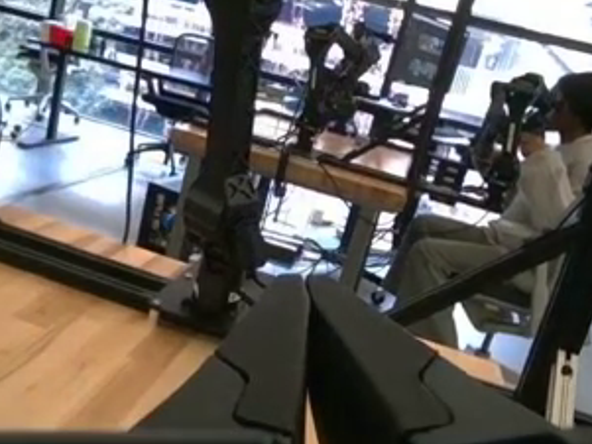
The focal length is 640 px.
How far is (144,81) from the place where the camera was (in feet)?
14.480

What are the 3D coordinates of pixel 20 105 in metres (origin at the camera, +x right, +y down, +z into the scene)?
(-1.977, -0.839, 4.404)

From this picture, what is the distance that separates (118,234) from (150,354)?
105.96 inches

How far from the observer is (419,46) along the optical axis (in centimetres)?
327.8

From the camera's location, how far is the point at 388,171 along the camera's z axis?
7.098 ft

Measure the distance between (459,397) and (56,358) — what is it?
2.009 feet

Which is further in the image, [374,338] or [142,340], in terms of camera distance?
[142,340]

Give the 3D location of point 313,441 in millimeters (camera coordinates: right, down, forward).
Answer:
(15, 203, 602)

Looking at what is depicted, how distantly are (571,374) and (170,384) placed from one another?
0.405m

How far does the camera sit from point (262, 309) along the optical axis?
9.0cm

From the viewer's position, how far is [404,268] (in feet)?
8.143

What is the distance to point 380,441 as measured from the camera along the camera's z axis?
0.067m

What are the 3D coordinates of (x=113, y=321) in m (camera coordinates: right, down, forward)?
(-0.209, 0.113, 0.719)

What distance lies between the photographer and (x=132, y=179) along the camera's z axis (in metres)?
3.801

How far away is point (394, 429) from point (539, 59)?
15.946 ft

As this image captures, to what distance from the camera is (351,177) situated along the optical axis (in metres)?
1.967

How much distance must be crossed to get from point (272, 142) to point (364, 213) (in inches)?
15.52

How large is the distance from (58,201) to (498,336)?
93.18 inches

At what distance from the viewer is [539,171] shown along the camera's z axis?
6.942 feet

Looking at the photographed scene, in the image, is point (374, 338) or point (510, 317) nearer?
point (374, 338)

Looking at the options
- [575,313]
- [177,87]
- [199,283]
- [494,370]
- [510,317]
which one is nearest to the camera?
[575,313]

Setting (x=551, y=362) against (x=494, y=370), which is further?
(x=494, y=370)

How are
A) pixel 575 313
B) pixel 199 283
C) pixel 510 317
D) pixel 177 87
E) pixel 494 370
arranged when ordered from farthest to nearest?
pixel 177 87
pixel 510 317
pixel 494 370
pixel 199 283
pixel 575 313
